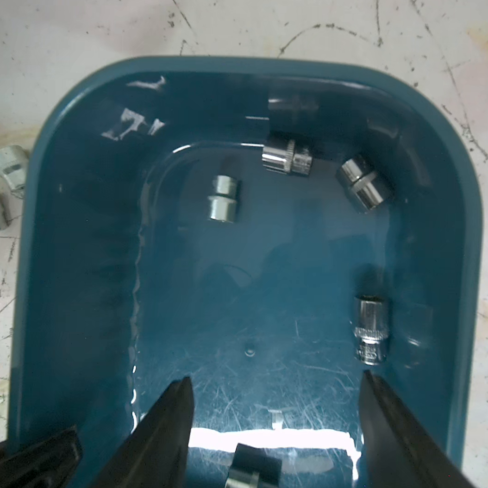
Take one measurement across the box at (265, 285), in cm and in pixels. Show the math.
Real size ≈ 17.3 cm
Endpoints: (19, 270), (477, 298)
Apparent size = √((477 − 19)² + (298 − 270)²) = 459 px
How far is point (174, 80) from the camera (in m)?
0.12
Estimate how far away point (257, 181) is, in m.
0.17
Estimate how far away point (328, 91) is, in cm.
10.9
